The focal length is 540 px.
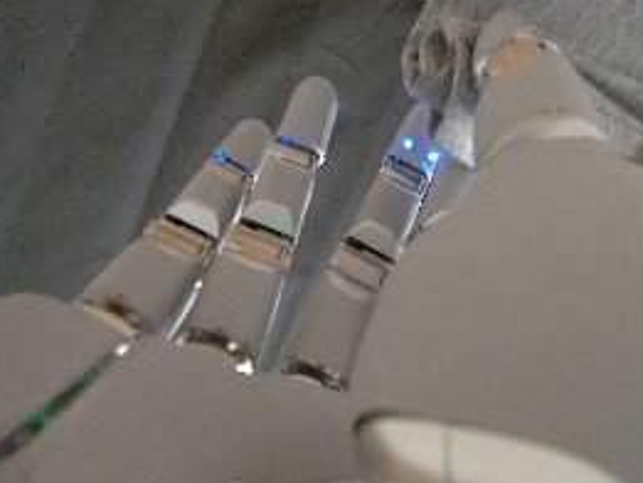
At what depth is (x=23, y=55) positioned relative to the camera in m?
0.551

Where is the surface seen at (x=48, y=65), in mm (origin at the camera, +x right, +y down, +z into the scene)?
(-269, -162, 555)

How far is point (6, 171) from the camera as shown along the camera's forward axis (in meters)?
0.577

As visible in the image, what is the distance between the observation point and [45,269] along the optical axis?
60.7 cm

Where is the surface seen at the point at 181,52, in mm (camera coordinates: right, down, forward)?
(-142, -178, 564)

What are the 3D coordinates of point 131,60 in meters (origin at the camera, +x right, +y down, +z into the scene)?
(-0.190, -0.169, 0.562)

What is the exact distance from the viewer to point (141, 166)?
0.589 m

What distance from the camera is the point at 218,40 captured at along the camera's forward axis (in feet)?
1.854

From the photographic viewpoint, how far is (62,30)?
1.800 ft

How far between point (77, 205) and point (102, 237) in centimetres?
3.9

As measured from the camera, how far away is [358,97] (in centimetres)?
59.5

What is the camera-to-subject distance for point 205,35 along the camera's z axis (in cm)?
56.2

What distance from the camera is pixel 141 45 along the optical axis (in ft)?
1.834
